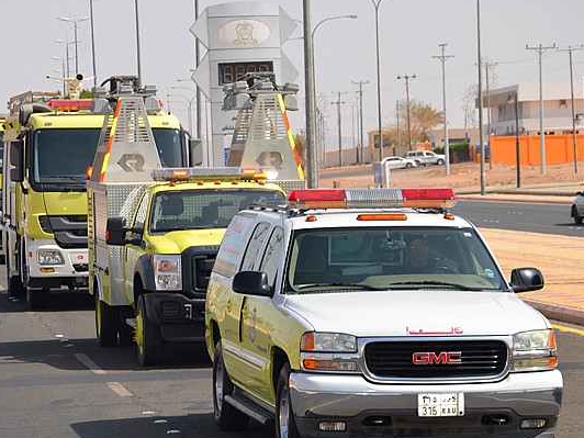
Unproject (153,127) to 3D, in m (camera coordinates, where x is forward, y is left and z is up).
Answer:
(22.70, 2.19, 1.43)

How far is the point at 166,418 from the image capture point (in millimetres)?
11940

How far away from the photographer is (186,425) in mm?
11633

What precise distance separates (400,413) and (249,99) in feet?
41.2

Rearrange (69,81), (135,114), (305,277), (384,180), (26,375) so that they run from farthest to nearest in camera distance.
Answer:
(384,180) → (69,81) → (135,114) → (26,375) → (305,277)

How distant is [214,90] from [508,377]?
23058mm

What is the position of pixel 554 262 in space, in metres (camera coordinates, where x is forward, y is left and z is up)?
(27.72, -5.07, -0.85)

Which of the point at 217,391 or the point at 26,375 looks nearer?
the point at 217,391

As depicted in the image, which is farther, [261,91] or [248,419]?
[261,91]

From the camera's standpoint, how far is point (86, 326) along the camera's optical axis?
20354 millimetres

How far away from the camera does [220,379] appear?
11502 millimetres

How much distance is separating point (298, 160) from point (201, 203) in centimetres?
340

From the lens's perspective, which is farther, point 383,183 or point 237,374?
point 383,183

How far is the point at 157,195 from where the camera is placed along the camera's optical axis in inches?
651

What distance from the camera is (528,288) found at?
34.4ft

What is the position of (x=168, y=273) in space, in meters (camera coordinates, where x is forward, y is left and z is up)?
(15.31, 1.31, -0.58)

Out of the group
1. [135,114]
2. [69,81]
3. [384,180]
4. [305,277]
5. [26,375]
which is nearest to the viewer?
[305,277]

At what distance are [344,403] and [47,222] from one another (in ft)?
47.0

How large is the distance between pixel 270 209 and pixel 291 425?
2597 millimetres

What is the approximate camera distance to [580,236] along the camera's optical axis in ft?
124

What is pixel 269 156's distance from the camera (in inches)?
802

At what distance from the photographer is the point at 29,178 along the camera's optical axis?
22.7 meters

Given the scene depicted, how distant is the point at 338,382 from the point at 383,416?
0.35 metres
